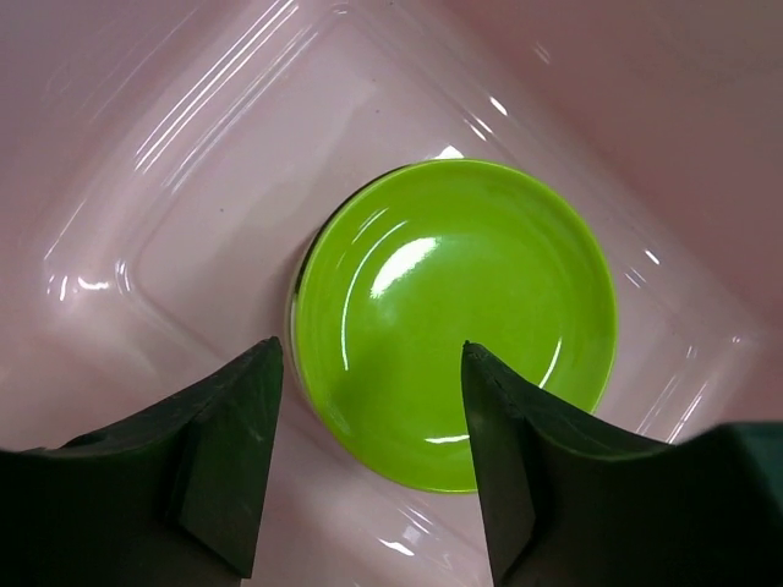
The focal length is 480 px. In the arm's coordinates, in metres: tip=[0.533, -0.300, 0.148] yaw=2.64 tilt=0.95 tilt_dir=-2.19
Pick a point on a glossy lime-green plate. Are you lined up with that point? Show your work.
Glossy lime-green plate: pixel (455, 321)
Spot straight below the gripper: (355, 346)
Error right in the picture ≈ 0.047 m
Error up in the picture ≈ 0.011 m
Picture right, in the arm's axes = (cos(yaw), sin(yaw)) = (cos(2.64), sin(2.64)) = (-0.877, 0.481)
Picture up, in the arm's axes = (-sin(yaw), cos(yaw)) = (-0.481, -0.877)
Move = error right × picture right + error up × picture up = 0.047 × (-0.877, 0.481) + 0.011 × (-0.481, -0.877) = (-0.047, 0.013) m
Target = tip + move = (0.533, -0.300) + (-0.047, 0.013) = (0.486, -0.287) m
Length of the move = √((-0.047)² + 0.013²) = 0.049 m
Lined up (within 0.02 m)? 0.049 ≥ 0.02, so no
